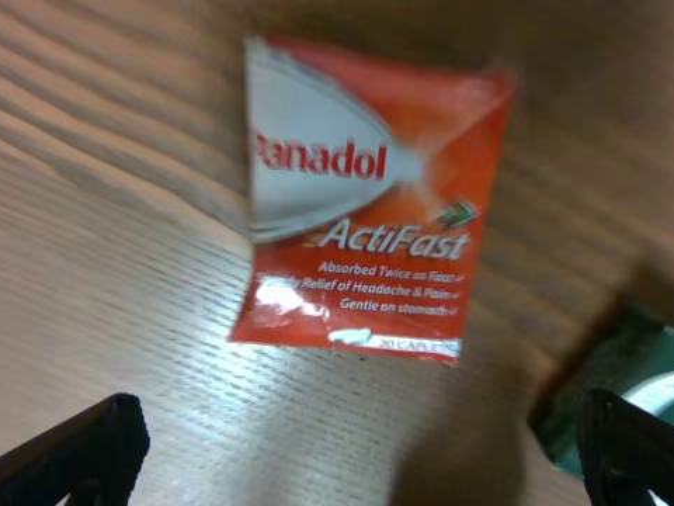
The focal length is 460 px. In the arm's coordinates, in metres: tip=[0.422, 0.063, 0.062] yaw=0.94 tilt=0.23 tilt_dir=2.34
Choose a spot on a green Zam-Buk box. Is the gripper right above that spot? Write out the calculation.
Green Zam-Buk box: at (648, 363)
Where the gripper would land: (342, 337)
Offset right in the image ≈ 0.104 m
Offset up in the image ≈ -0.015 m
Image right, in the arm's axes = (cos(yaw), sin(yaw)) = (cos(0.94), sin(0.94)) = (0.590, 0.808)
Image up, in the arm's axes = (-sin(yaw), cos(yaw)) = (-0.808, 0.590)
Move = offset right × image right + offset up × image up = 0.104 × (0.590, 0.808) + (-0.015) × (-0.808, 0.590) = (0.073, 0.075) m
Goal = tip + move = (0.422, 0.063) + (0.073, 0.075) = (0.495, 0.138) m
Distance to move = √(0.073² + 0.075²) = 0.105 m
Lined up (within 0.02 m)? 0.105 ≥ 0.02, so no
